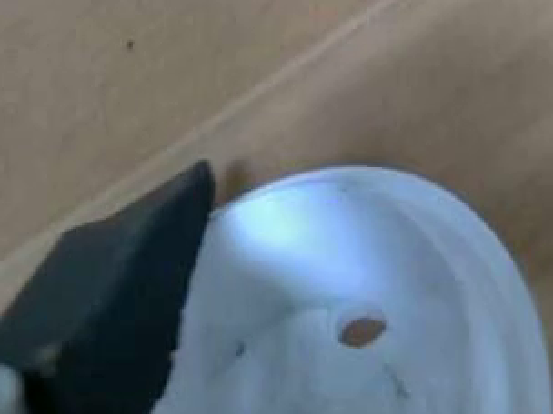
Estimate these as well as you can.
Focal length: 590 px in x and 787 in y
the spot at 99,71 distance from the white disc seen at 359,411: 10.4 centimeters
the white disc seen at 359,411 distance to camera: 12.6 centimeters
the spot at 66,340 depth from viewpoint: 8.1 centimeters
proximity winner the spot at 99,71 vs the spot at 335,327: The spot at 335,327
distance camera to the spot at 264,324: 13.6 centimeters
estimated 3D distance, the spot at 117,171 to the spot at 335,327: 7.1 centimeters
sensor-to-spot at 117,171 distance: 16.6 centimeters
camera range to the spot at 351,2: 15.6 centimeters
